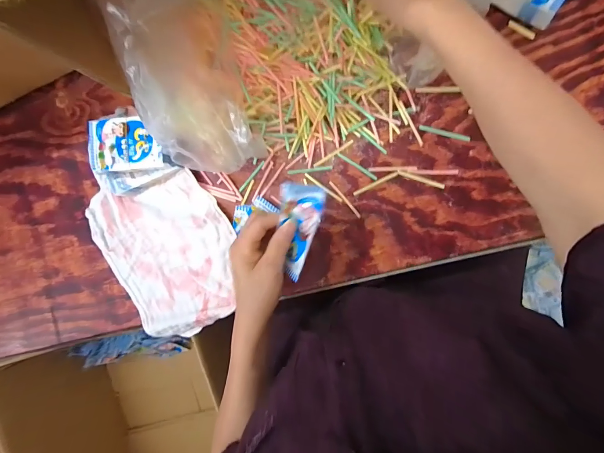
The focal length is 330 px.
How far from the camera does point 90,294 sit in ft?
1.666

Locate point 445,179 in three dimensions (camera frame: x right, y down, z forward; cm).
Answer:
(18.7, -6.1, 42.5)

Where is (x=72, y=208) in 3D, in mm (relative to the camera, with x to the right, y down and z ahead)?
(-357, -28, 503)

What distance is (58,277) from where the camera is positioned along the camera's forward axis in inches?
20.29

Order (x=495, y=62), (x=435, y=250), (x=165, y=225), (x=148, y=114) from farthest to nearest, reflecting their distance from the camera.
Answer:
(x=165, y=225), (x=435, y=250), (x=148, y=114), (x=495, y=62)

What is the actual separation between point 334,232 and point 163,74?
279 mm

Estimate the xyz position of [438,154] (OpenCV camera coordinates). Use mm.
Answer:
(177, -93, 424)

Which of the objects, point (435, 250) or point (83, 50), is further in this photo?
point (435, 250)

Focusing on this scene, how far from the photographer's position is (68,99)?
1.635 ft

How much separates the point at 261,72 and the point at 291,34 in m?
0.056

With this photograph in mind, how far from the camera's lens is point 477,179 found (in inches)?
16.61

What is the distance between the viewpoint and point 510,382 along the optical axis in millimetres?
236

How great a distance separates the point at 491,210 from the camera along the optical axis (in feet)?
1.385

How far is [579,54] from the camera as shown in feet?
1.286

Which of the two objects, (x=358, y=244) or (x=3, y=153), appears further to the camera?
(x=3, y=153)

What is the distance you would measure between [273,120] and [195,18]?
0.473ft

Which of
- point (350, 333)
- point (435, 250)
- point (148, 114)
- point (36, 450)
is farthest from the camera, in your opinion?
point (36, 450)

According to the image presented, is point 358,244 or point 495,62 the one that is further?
point 358,244

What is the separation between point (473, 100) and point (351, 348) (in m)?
0.258

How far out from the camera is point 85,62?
32.7cm

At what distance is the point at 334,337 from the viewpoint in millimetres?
353

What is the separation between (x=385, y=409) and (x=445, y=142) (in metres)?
0.324

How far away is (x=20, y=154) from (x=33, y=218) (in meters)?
0.106
